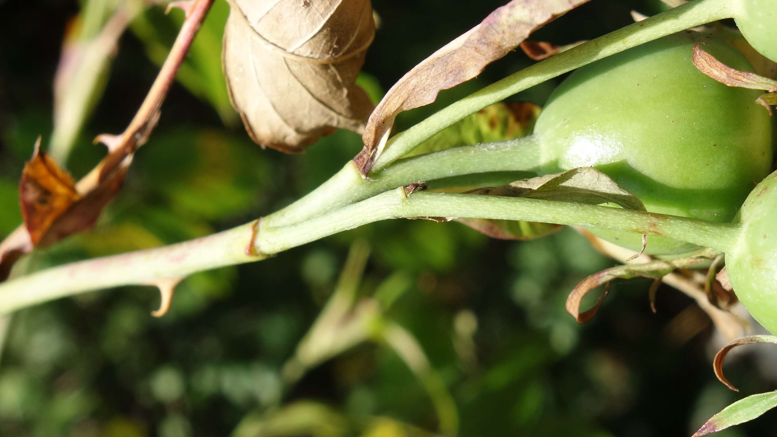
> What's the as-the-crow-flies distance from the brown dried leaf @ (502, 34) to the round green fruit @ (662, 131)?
13 millimeters
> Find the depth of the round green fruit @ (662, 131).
84 millimeters
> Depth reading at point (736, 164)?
86 millimeters
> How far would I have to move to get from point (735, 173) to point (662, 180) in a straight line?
6 millimeters
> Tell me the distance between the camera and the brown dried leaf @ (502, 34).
79 millimeters
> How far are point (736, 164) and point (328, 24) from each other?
30 millimeters
